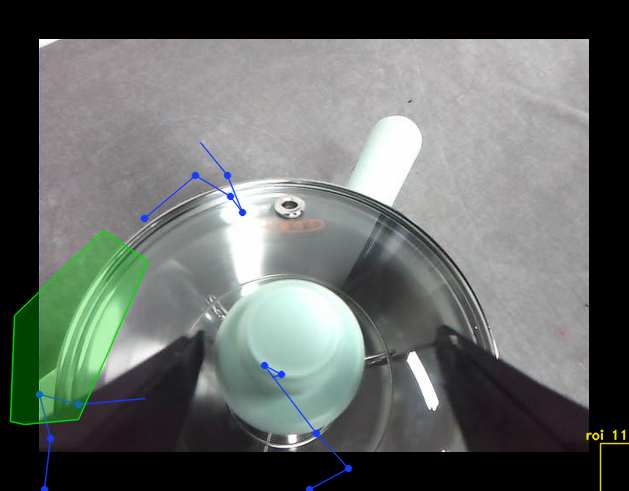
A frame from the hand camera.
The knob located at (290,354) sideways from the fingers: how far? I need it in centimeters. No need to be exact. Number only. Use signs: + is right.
-1
